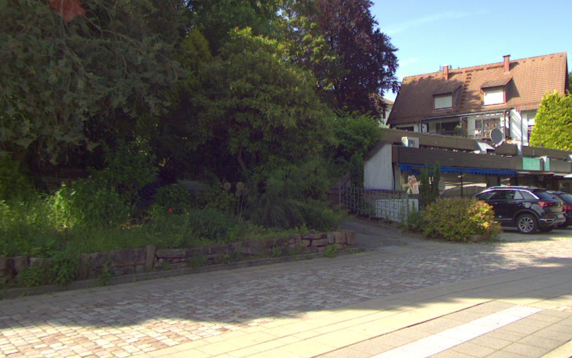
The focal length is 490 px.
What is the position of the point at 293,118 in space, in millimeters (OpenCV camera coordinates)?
(158, -1271, 10816)

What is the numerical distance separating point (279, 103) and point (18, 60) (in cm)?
504

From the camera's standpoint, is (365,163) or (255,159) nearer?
(255,159)

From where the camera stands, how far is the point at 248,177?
11013 millimetres

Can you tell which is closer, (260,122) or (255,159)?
(260,122)

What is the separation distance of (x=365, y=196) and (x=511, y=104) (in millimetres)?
40273

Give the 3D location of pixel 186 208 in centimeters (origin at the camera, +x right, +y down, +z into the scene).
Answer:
(-202, 58, 999)

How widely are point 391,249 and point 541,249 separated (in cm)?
349

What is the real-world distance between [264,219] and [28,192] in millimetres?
4626

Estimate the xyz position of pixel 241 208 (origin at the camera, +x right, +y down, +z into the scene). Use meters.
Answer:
(-1.00, 0.65, 11.14)

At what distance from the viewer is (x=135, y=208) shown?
10.1 m

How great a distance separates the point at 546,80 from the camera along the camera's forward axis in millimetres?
51291

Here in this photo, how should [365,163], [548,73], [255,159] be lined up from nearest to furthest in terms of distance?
1. [255,159]
2. [365,163]
3. [548,73]

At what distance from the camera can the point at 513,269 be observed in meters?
8.55

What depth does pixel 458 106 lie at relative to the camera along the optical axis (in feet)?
180

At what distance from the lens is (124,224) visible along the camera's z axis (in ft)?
29.5

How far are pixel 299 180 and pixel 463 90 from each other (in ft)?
166

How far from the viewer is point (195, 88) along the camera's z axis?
11060mm

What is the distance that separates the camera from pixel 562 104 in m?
42.4

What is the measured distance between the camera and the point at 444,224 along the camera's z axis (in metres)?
13.2

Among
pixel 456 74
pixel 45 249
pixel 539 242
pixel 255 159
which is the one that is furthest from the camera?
pixel 456 74

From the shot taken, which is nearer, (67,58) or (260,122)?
(67,58)

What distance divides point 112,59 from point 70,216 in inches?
101
